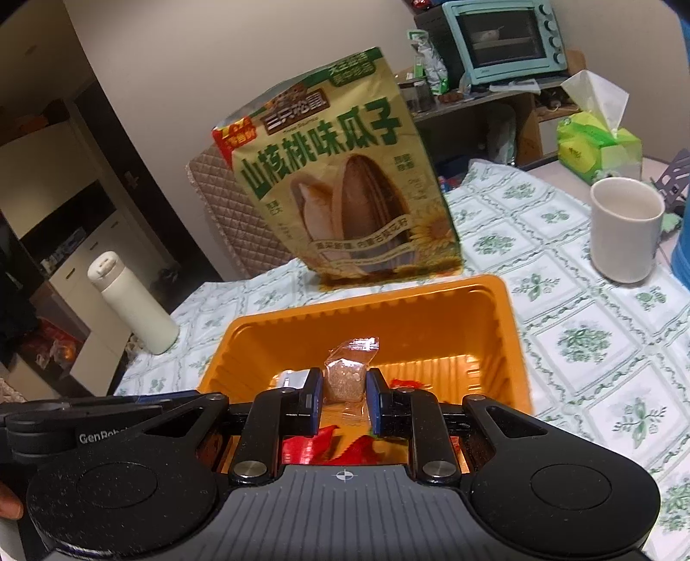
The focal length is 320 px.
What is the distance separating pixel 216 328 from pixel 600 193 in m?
0.528

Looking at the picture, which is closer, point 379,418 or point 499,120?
point 379,418

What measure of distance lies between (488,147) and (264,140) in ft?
3.591

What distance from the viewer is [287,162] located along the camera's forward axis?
0.291m

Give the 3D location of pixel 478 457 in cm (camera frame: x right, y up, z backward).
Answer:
(3.4, -4.0, -6.9)

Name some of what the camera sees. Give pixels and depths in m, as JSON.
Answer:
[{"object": "tray", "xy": [367, 298], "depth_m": 0.278}]

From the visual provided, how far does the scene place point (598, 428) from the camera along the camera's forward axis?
0.171 metres

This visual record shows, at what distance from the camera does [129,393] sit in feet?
1.418

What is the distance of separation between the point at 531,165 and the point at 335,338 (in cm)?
48.0

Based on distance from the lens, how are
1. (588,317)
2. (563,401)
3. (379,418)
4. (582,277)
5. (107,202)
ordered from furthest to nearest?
(107,202), (582,277), (588,317), (563,401), (379,418)

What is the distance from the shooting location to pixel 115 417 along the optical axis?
115mm

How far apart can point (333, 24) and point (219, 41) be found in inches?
16.42

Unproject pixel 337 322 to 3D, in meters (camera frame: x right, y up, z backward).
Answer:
(-0.006, -0.021, -0.291)

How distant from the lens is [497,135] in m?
0.978

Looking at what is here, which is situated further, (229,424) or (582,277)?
(582,277)

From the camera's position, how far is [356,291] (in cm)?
39.9

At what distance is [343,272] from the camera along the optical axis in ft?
1.299

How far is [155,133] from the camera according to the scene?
3.209ft
